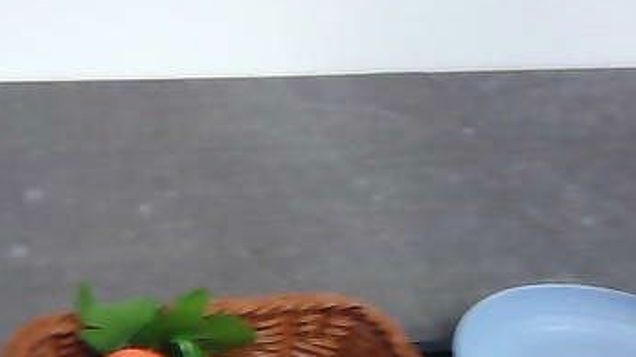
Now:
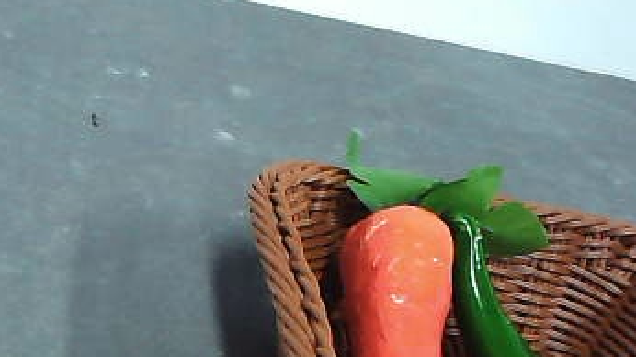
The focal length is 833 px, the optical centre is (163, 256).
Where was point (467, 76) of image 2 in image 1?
[250, 113]
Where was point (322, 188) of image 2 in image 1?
[66, 336]
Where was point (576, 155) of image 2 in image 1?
[343, 178]
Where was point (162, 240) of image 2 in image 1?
out of view
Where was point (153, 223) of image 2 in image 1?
out of view
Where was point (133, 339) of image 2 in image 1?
out of view
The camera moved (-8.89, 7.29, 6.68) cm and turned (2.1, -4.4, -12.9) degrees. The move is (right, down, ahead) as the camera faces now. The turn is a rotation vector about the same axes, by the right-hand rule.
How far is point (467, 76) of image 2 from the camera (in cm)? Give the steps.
Match in image 1: (250, 113)
Lens distortion: small
Corrected for the turn = (250, 113) rotated by (-2.1, 4.4, 12.9) degrees = (341, 173)
Disparity in x = 341 - 467 = -126 px
Pixels from centre = 341 - 163 = 178 px
Depth = (focal length × move right - pixels from centre × move ahead) / disparity = (833 × (-8.89) - 178 × 6.68) / (-126) = (-7405.37 - 1189.04) / (-126) = -8594.41 / (-126) = 68.2 cm
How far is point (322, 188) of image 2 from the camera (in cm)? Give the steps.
Match in image 1: (66, 336)
Lens distortion: small
Corrected for the turn = (66, 336) rotated by (-2.1, 4.4, 12.9) degrees = (111, 350)
Disparity in x = 111 - 322 = -211 px
Pixels from centre = 111 - 163 = -52 px
Depth = (focal length × move right - pixels from centre × move ahead) / disparity = (833 × (-8.89) - (-52) × 6.68) / (-211) = (-7405.37 - (-347.36)) / (-211) = -7058.01 / (-211) = 33.5 cm
